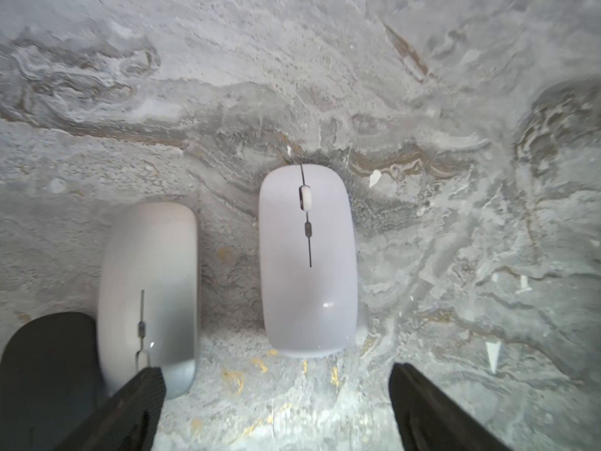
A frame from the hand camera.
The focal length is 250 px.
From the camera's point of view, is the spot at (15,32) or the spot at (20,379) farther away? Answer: The more distant is the spot at (15,32).
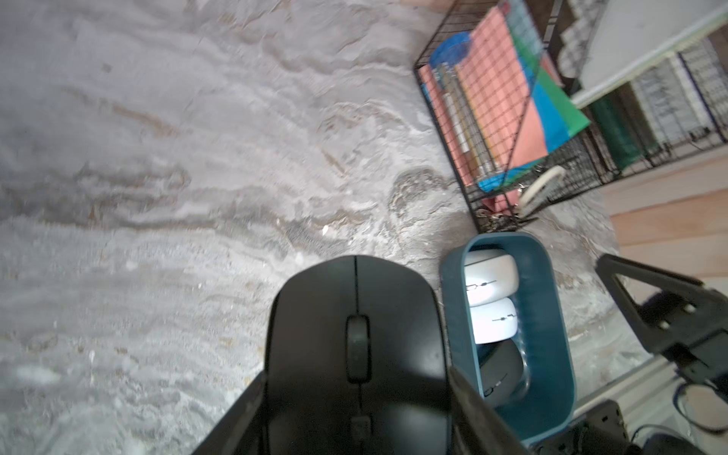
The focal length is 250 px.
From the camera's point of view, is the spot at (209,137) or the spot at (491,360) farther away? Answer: The more distant is the spot at (491,360).
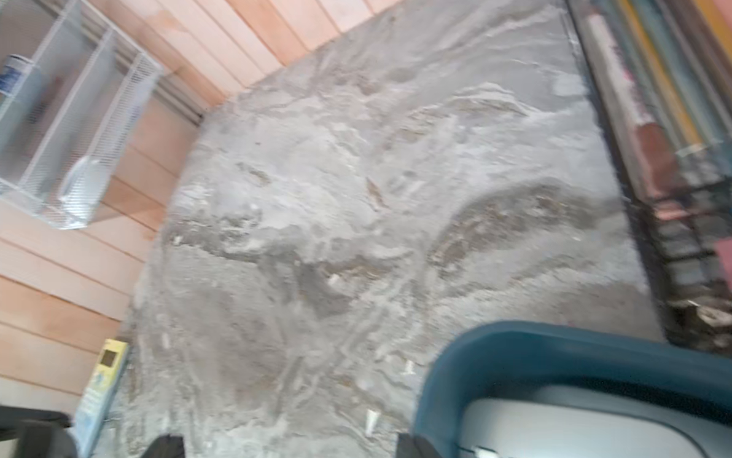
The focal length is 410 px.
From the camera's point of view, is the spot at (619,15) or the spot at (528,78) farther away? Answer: The more distant is the spot at (528,78).
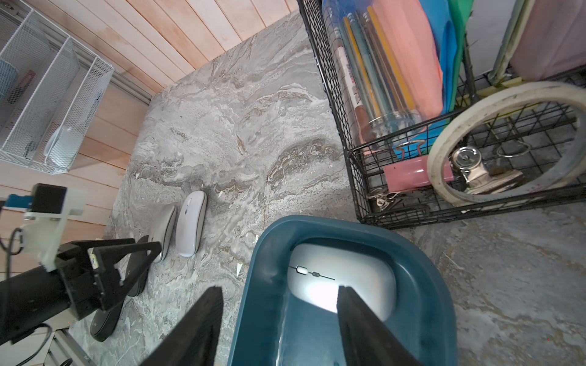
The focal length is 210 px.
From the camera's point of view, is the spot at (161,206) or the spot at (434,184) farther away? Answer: The more distant is the spot at (161,206).
